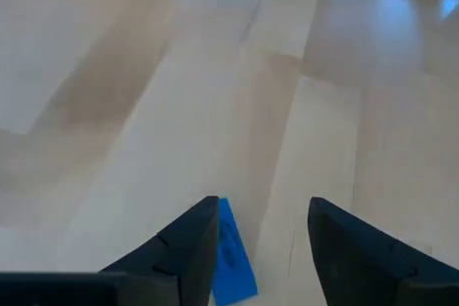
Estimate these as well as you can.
Report the horizontal and vertical correction that brings the gripper in line with the blue eraser. Measure in centimeters. Just the number. Use signs: + is right and up.
[-1.1, -5.3]
depth from camera for the blue eraser
Measure in centimeters. Just the number.
15.0
